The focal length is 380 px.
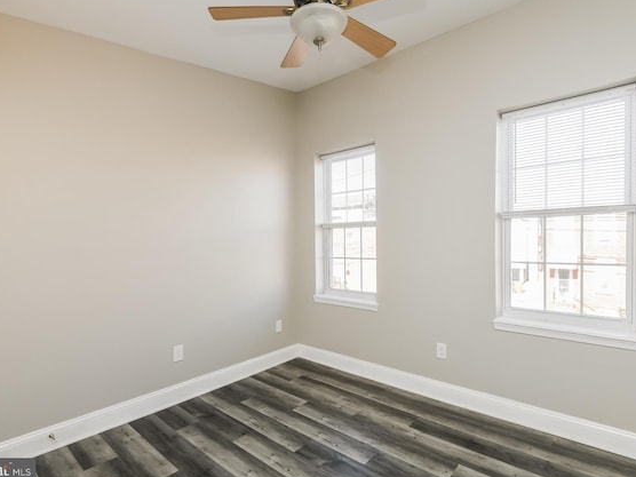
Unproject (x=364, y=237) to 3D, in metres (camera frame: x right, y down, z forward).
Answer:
(0.45, -0.01, 3.66)

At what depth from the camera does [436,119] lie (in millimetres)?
2945

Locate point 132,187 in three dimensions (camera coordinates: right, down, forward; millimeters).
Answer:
(-1417, -392, 2902)

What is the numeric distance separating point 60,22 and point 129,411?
275 centimetres

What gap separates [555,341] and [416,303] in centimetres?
100

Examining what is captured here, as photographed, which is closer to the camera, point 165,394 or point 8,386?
point 8,386

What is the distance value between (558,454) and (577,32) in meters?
2.54

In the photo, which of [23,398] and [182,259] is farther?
[182,259]

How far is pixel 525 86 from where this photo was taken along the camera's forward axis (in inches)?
98.6

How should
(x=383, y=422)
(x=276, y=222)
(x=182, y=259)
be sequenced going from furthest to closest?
(x=276, y=222) > (x=182, y=259) > (x=383, y=422)

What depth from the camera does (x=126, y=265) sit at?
2861 millimetres

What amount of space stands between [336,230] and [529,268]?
1.85 metres

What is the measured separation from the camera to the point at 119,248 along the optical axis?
9.28 feet

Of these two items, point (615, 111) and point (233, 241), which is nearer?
point (615, 111)

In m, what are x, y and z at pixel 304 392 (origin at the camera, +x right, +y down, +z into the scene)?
(-0.11, 1.31, 3.21)

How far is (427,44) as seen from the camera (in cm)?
297

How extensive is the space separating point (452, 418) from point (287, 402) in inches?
49.6

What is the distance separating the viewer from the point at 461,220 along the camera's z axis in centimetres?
283

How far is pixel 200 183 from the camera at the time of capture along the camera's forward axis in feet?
10.8

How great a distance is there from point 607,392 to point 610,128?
1.59 meters

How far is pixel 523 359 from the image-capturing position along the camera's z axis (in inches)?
101

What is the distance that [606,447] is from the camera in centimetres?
223

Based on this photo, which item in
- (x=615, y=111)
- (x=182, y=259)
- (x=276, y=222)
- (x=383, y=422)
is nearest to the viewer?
(x=615, y=111)
